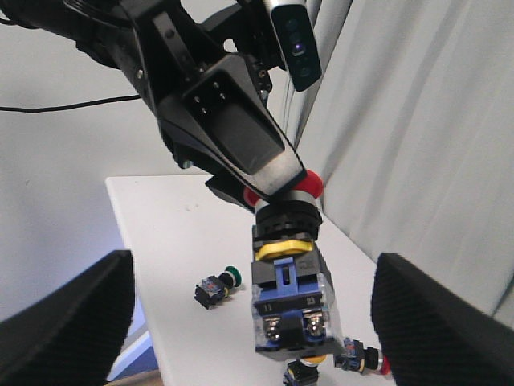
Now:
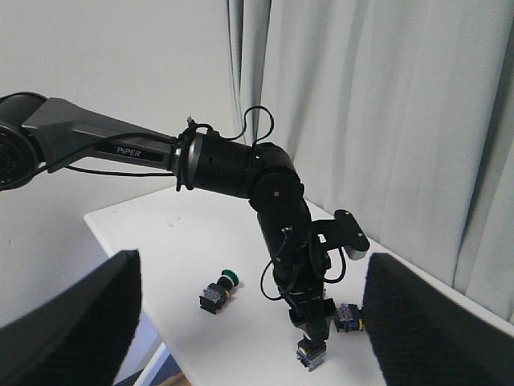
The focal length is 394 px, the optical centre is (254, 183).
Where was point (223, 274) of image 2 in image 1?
[227, 270]
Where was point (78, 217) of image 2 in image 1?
[100, 178]
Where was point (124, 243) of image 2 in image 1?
[136, 214]
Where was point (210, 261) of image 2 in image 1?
[215, 255]
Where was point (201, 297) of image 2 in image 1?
[198, 286]
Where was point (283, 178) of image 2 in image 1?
moved
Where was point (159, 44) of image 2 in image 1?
hidden
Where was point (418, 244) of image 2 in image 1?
hidden
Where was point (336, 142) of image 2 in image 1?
[381, 168]
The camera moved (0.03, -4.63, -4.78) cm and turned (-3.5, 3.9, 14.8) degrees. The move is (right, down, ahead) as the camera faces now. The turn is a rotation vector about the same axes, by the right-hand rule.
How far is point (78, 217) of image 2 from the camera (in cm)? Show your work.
In image 1: (100, 178)
Lens distortion: small
Corrected for the turn = (100, 178) rotated by (3.5, -3.9, -14.8) degrees = (69, 198)
Shift in y = 198 - 217 = -19 px
Pixels from centre = 198 - 183 = 15 px
Depth = (focal length * move down - pixels from centre * move ahead) / shift = (394 * (-4.63) - 15 * (-4.78)) / (-19) = (-1824.22 - (-71.7)) / (-19) = -1752.52 / (-19) = 92.2 cm
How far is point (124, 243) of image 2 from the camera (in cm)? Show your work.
In image 1: (136, 214)
Lens distortion: small
Corrected for the turn = (136, 214) rotated by (3.5, -3.9, -14.8) degrees = (116, 224)
Shift in y = 224 - 243 = -19 px
Pixels from centre = 224 - 183 = 41 px
Depth = (focal length * move down - pixels from centre * move ahead) / shift = (394 * (-4.63) - 41 * (-4.78)) / (-19) = (-1824.22 - (-195.98)) / (-19) = -1628.24 / (-19) = 85.7 cm
